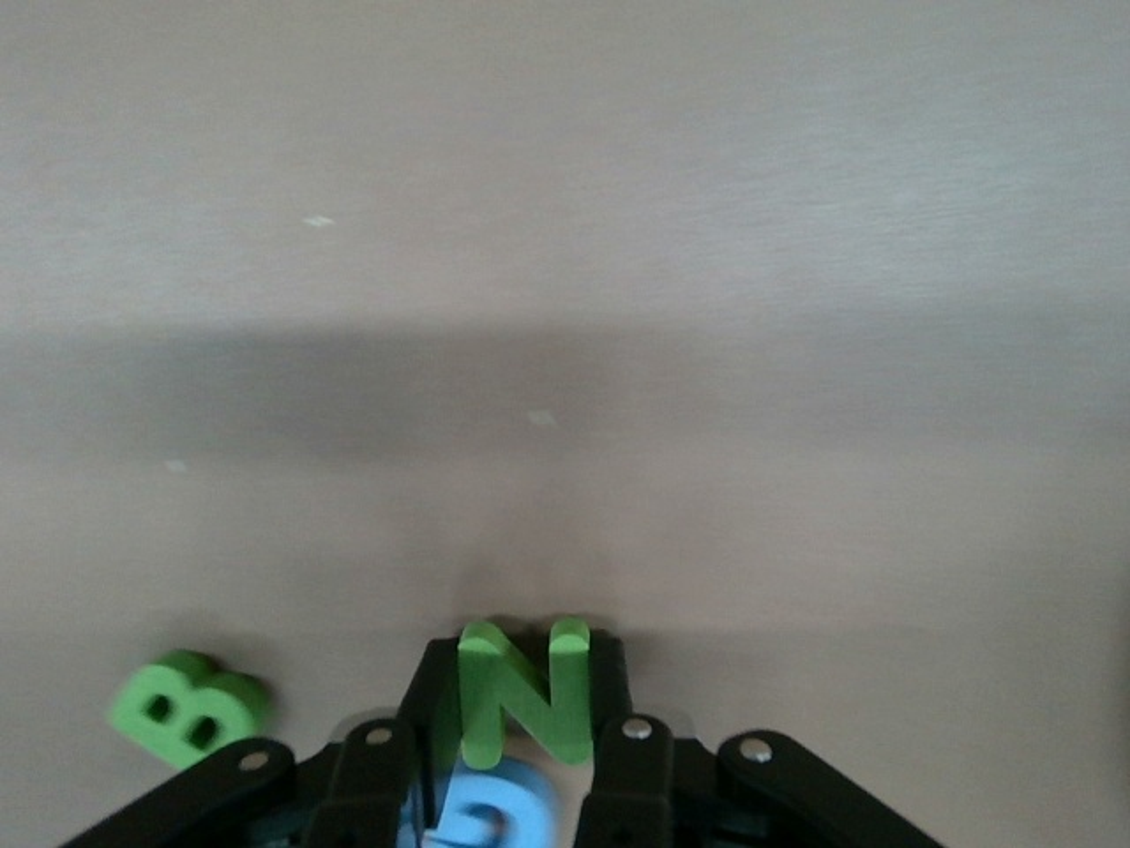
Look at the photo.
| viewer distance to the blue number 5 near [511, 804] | 161 mm |
